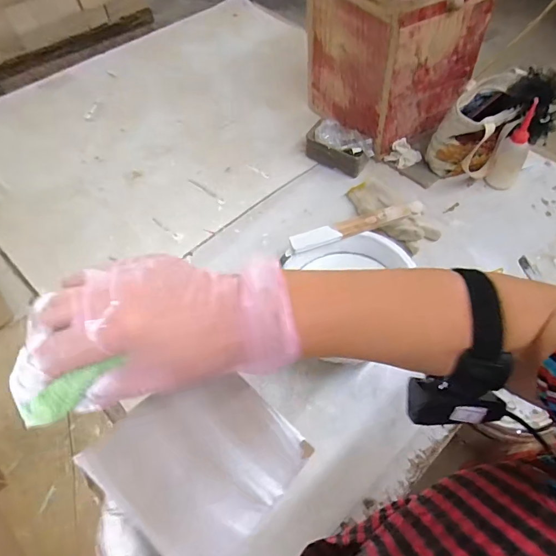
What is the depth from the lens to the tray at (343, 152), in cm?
87.0
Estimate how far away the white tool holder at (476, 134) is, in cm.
83.1
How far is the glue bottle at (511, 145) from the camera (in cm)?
81.1
